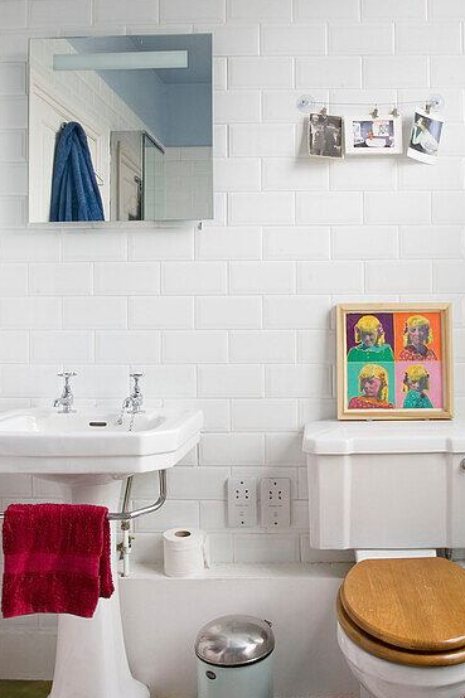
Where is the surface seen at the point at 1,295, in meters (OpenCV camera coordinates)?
(-0.71, -0.17, 2.39)

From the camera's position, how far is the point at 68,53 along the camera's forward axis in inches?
90.1

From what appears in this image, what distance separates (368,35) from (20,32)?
3.54 ft

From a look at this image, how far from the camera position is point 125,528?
230cm

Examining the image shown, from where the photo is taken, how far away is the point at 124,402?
231 centimetres

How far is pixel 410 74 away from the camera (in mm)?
2197

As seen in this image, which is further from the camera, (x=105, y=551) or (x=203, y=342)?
(x=203, y=342)

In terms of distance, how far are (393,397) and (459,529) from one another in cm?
43

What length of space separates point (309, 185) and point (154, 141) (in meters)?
0.49

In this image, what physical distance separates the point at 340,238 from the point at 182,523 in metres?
1.02

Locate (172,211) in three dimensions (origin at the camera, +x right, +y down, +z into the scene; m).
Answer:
(-0.18, -0.42, 2.27)

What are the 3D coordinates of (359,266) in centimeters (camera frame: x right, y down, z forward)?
(40, -26, 226)

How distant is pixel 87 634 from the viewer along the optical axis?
2.08m

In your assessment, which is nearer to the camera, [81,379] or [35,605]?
[35,605]

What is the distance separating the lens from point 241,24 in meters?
2.25

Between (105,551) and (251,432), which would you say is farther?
(251,432)

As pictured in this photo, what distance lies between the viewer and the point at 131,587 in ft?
7.48

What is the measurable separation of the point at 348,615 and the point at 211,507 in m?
0.74

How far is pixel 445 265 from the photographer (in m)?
2.23

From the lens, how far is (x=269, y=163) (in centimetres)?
226

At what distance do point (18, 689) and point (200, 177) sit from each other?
1.65 m
